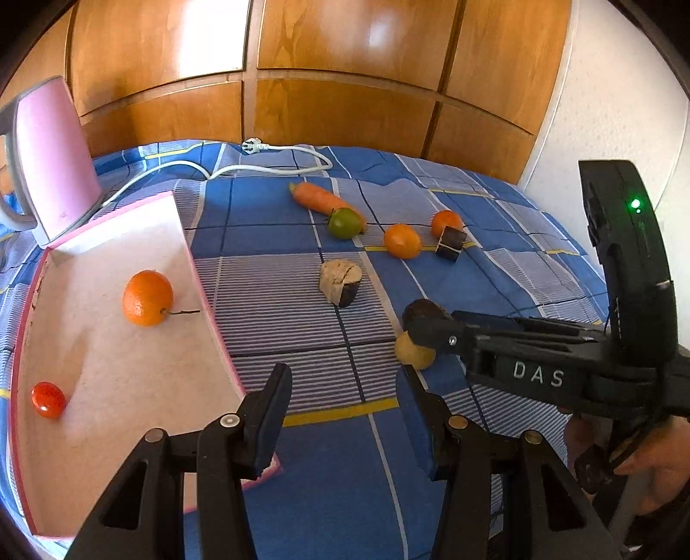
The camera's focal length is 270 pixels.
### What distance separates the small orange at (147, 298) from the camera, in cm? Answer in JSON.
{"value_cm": 14.0}

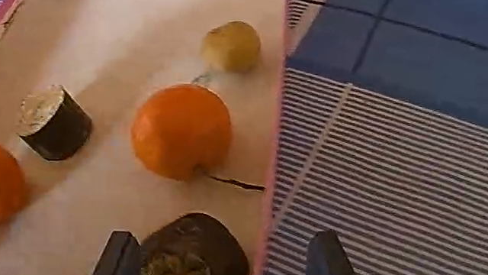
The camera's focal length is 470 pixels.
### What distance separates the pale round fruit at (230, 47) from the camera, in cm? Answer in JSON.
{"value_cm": 22.0}

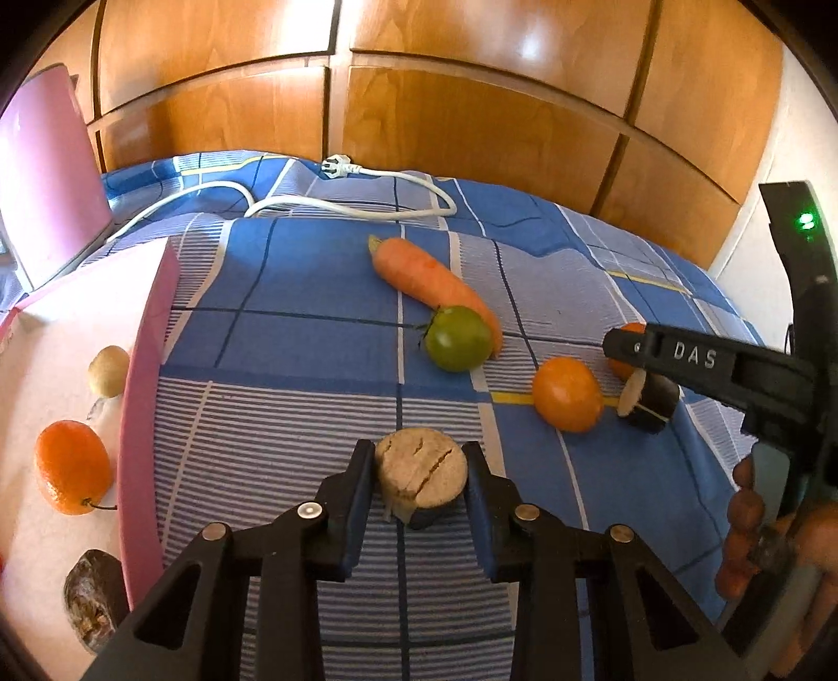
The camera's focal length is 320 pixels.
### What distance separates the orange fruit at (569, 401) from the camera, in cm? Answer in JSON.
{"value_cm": 13.5}

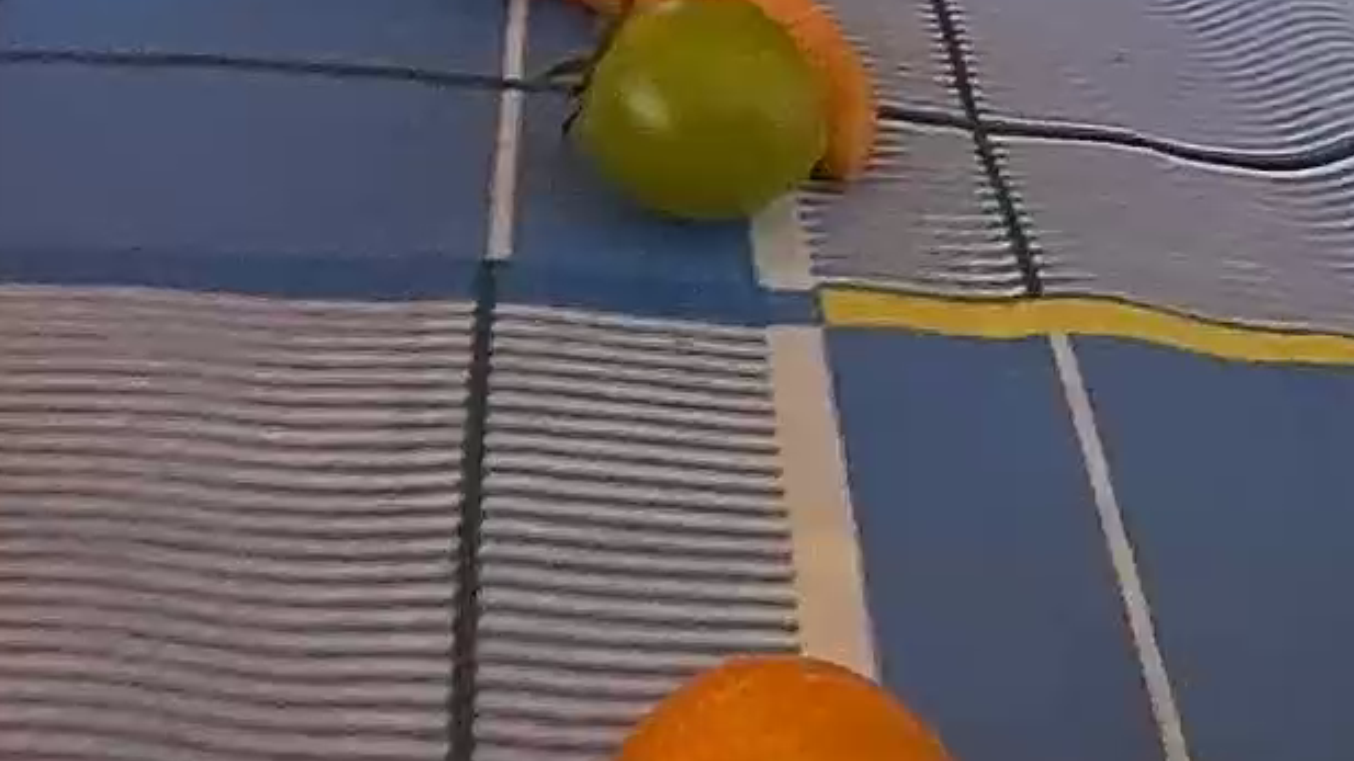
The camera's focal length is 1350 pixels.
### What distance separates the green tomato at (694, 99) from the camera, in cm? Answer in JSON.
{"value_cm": 17.6}

